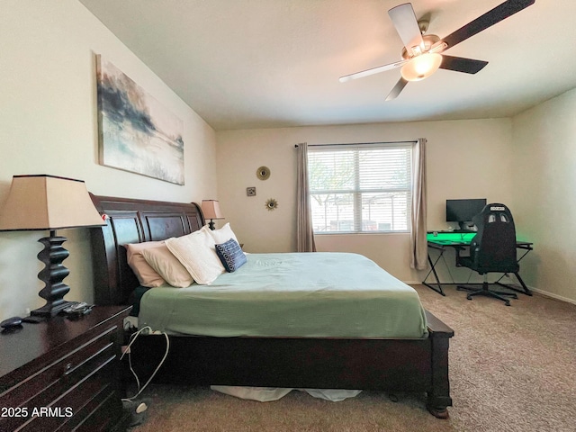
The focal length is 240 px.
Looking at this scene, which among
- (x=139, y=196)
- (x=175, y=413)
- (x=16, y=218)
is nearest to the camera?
(x=16, y=218)

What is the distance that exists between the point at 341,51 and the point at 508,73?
189cm

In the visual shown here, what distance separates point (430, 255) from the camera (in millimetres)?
3889

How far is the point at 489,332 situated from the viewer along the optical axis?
89.5 inches

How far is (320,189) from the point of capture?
4027mm

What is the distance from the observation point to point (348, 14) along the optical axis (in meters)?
1.68

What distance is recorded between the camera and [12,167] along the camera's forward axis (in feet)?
3.84

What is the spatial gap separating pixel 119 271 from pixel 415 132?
4.27 meters

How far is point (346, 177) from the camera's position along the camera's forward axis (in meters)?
4.00

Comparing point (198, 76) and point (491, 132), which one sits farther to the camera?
point (491, 132)

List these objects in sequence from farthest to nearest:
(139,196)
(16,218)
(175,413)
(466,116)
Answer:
(466,116) > (139,196) > (175,413) > (16,218)

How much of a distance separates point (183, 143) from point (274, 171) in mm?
1532

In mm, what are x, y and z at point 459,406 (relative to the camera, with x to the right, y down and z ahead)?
(1025, 1138, 1419)

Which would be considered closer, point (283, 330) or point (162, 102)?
point (283, 330)

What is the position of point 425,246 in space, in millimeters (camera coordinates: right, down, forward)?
(2134, 469, 3689)

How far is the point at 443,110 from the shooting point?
11.2 feet

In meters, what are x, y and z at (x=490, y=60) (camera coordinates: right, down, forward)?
(1.93, -1.48, 2.26)

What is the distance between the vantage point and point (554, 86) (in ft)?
9.12

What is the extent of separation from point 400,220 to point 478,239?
1.10 metres

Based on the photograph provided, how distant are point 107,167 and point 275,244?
266 cm

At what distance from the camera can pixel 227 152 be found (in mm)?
4051

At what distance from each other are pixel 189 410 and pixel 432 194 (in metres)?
4.09

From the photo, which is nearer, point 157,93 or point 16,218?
point 16,218
